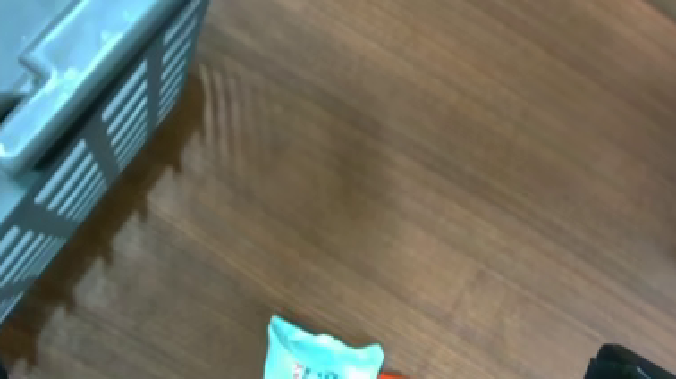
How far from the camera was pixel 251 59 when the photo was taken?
1.358 ft

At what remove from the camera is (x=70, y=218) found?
29.2cm

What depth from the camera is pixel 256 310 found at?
0.384 metres

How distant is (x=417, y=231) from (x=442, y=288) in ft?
0.143

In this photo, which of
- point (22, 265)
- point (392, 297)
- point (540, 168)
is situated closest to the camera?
point (22, 265)

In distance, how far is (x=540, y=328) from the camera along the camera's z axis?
43.0 cm

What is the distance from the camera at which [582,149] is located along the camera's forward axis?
0.465 metres

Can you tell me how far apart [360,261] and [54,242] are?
200 mm

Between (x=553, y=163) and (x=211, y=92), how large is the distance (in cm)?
26.4

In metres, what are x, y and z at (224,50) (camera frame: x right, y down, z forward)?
(-0.082, -0.100, 0.410)

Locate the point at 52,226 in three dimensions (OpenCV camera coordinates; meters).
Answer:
(-0.131, 0.017, 0.257)

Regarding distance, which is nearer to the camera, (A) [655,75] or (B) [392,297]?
(B) [392,297]

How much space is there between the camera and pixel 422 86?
44.2 centimetres

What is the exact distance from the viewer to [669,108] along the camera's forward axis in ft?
1.611

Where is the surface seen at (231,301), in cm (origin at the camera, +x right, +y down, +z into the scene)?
(-7.1, 7.3, 38.2)

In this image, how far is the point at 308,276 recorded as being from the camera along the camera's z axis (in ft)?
1.302

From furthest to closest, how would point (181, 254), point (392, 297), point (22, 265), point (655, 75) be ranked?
point (655, 75) > point (392, 297) > point (181, 254) > point (22, 265)

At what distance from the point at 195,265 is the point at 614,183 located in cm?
32.6

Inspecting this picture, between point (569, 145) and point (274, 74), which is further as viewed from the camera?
point (569, 145)

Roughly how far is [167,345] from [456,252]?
210mm

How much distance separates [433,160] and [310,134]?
94mm

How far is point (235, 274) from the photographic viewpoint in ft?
1.263

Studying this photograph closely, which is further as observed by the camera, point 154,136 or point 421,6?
point 421,6
